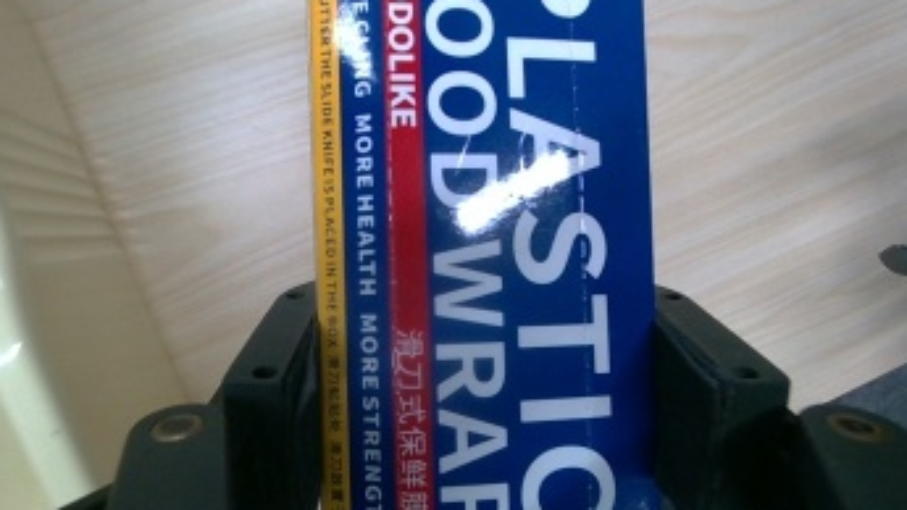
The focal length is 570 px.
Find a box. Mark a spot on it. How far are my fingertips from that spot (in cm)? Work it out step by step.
Where the fingertips would meet: pixel (469, 324), depth: about 11.4 cm
Box: pixel (479, 127), depth: about 8.7 cm
Ahead = object depth - fingertip depth = 8.7 - 11.4 = -2.7 cm
Right of the fingertips: about -0.1 cm
Down from the fingertips: about -3.2 cm
Straight-line distance = sqrt(ahead^2 + right^2 + down^2) = sqrt((-2.7)^2 + (-0.1)^2 + (-3.2)^2) = 4.2 cm
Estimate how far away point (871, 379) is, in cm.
38.7
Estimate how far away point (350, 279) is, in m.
0.085
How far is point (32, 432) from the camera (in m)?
0.136
